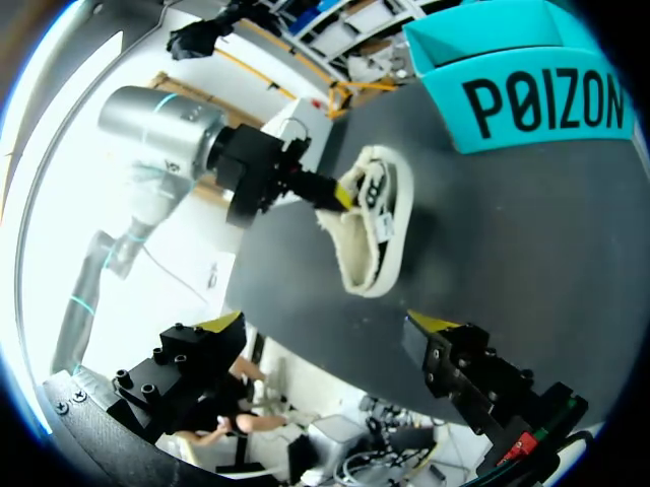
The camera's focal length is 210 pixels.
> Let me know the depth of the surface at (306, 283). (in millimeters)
445 millimeters
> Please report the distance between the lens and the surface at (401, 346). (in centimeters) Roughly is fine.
25 centimeters
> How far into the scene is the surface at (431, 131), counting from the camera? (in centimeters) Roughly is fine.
33 centimeters
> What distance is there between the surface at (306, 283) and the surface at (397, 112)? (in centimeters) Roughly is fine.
45 centimeters
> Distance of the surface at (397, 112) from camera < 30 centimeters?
no
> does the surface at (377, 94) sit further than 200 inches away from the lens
no
